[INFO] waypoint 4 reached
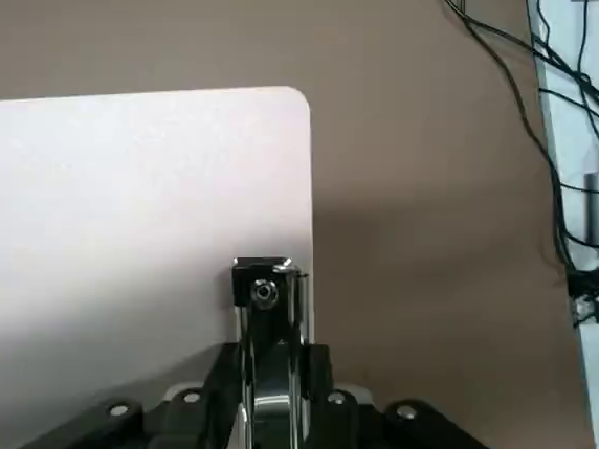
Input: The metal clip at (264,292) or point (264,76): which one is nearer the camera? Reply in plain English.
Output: Of point (264,76) and the metal clip at (264,292), the one nearer the lens is the metal clip at (264,292).
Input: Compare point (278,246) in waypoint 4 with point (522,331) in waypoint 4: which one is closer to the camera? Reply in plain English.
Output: Point (278,246) in waypoint 4 and point (522,331) in waypoint 4 differ in depth, and the closer of them is point (278,246) in waypoint 4.
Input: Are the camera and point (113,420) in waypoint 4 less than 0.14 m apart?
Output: yes
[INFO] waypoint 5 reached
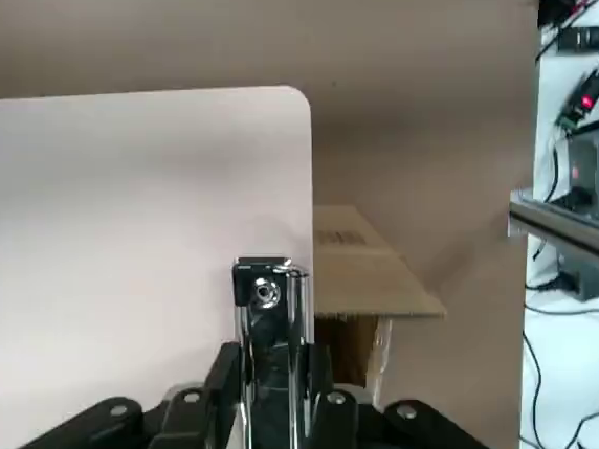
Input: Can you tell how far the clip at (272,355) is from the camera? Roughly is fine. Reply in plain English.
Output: Relative to the camera, the clip at (272,355) sits at a depth of 0.15 m.
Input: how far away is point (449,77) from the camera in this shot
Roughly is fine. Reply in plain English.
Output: Looking through the camera, point (449,77) is about 0.58 m away.
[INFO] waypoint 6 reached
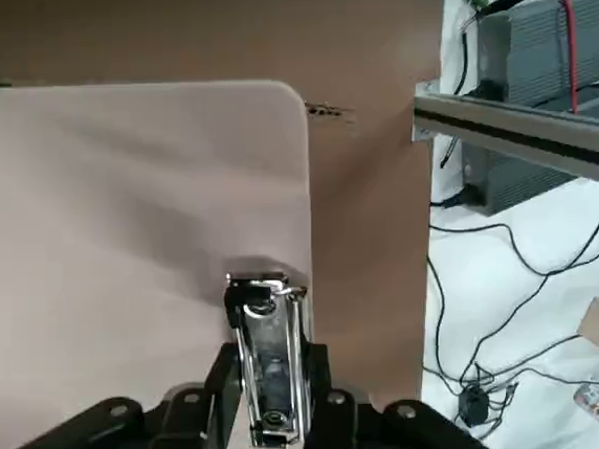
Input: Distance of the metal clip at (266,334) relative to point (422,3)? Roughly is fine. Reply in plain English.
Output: In the real scene, point (422,3) and the metal clip at (266,334) are separated by 0.48 m, point to point.
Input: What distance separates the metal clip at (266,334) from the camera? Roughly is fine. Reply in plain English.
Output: Looking through the camera, the metal clip at (266,334) is about 0.15 m away.
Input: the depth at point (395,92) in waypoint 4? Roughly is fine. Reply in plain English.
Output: Relative to the camera, point (395,92) in waypoint 4 sits at a depth of 0.53 m.
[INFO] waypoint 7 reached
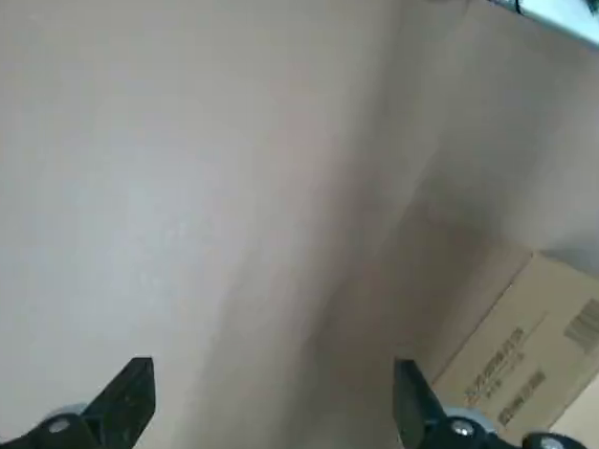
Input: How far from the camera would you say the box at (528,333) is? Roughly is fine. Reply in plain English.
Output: The photo places the box at (528,333) at a depth of 0.53 m.
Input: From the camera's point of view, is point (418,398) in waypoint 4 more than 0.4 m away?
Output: yes
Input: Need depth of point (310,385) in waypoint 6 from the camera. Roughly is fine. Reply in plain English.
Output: The distance from the camera to point (310,385) in waypoint 6 comes out to 0.12 m.
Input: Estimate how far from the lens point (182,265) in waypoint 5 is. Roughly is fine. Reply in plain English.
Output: The distance from the camera to point (182,265) in waypoint 5 comes out to 0.15 m.
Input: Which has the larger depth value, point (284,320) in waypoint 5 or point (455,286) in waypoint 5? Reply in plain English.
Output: Ranking point (284,320) in waypoint 5 and point (455,286) in waypoint 5 by depth, the farther comes out as point (455,286) in waypoint 5.
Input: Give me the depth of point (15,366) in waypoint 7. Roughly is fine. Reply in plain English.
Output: Seen from the camera, point (15,366) in waypoint 7 lies at a depth of 0.59 m.
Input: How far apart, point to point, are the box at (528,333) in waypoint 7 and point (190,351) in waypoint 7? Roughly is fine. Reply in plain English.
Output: As the crow flies, the box at (528,333) in waypoint 7 to point (190,351) in waypoint 7 is 0.47 m.
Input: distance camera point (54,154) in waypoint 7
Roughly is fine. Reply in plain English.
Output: Point (54,154) in waypoint 7 has a depth from the camera of 0.54 m.
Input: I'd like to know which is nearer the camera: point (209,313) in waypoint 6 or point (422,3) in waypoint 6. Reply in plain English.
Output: When point (209,313) in waypoint 6 and point (422,3) in waypoint 6 are compared by distance to the camera, the closer is point (209,313) in waypoint 6.
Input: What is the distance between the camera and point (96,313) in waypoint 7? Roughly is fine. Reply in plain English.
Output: The estimated depth of point (96,313) in waypoint 7 from the camera is 0.58 m.
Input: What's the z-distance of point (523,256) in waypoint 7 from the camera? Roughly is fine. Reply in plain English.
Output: Seen from the camera, point (523,256) in waypoint 7 lies at a depth of 0.60 m.
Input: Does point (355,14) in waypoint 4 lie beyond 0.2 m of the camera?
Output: yes
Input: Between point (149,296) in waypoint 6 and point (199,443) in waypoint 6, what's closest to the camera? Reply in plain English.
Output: Looking at point (149,296) in waypoint 6 and point (199,443) in waypoint 6, the camera sits closer to point (199,443) in waypoint 6.
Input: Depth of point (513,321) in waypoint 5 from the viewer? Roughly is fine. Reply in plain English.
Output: From where the picture was taken, point (513,321) in waypoint 5 is about 0.72 m away.
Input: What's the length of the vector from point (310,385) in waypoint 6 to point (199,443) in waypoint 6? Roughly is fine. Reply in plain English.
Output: Going straight from point (310,385) in waypoint 6 to point (199,443) in waypoint 6 covers 0.04 m.
